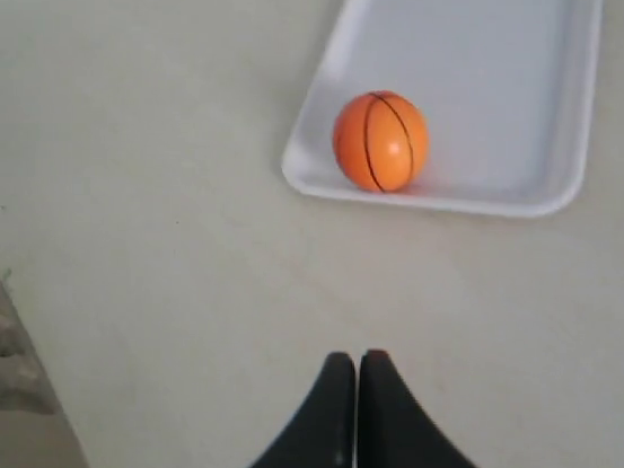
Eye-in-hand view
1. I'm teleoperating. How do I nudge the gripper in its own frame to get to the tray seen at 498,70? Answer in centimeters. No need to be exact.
right 10cm / up 5cm / forward 32cm
